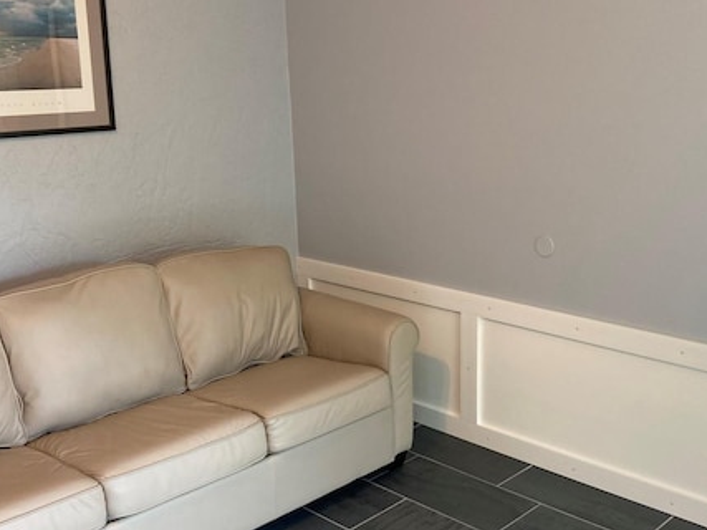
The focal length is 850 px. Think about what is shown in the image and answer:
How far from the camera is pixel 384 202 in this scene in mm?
3441

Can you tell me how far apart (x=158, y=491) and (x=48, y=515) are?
307 mm

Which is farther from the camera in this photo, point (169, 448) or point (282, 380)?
point (282, 380)

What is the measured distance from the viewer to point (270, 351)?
10.2ft

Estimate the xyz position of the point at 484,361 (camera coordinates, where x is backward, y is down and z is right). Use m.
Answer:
(-3.21, 0.37, 0.50)

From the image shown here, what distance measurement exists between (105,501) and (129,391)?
20.9 inches

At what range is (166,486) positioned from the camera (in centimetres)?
235

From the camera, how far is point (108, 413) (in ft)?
8.81

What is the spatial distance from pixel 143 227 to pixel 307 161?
80cm

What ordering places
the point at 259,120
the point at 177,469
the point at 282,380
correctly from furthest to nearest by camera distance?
the point at 259,120, the point at 282,380, the point at 177,469

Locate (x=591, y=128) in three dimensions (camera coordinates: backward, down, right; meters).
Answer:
(-2.73, -0.44, 0.77)

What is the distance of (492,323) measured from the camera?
10.3ft

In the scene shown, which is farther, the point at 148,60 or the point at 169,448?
the point at 148,60

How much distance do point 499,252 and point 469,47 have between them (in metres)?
0.74

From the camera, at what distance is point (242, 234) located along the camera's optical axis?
3.64 meters

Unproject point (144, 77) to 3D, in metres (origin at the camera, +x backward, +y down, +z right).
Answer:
(-3.23, -0.70, -0.78)

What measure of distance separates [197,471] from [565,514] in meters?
1.22

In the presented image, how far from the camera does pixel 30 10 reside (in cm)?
287

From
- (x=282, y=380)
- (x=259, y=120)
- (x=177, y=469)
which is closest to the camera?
(x=177, y=469)

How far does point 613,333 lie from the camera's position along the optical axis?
110 inches

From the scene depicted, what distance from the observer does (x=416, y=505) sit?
9.37ft

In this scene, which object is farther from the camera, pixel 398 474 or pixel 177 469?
pixel 398 474

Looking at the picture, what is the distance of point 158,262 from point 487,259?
1.22 m
